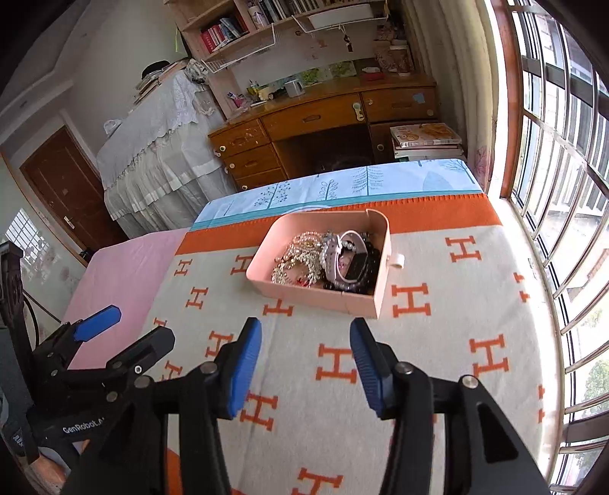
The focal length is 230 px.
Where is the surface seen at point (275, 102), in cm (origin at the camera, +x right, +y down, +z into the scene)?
(-16.3, -85.2, 102.9)

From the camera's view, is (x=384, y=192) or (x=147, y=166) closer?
(x=384, y=192)

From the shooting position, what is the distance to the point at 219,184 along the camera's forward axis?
1335 millimetres

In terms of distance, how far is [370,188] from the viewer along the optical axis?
1.332 feet

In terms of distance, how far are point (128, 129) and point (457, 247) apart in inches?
81.43

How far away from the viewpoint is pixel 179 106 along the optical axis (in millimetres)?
990

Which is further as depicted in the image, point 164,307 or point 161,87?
point 161,87

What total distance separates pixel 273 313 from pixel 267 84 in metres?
1.559

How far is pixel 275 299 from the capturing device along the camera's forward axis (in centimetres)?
32.1

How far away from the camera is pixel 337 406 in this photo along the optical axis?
20.6 centimetres

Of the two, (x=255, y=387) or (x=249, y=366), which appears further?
(x=255, y=387)

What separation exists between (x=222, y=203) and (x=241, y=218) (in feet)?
0.434

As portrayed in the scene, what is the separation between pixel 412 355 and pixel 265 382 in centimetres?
17.0

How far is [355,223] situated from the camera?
0.324m

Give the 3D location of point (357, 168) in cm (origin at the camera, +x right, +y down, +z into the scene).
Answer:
(11.2, -19.9, 46.1)

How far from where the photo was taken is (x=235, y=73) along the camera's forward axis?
1148mm

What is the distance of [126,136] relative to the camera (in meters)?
1.208
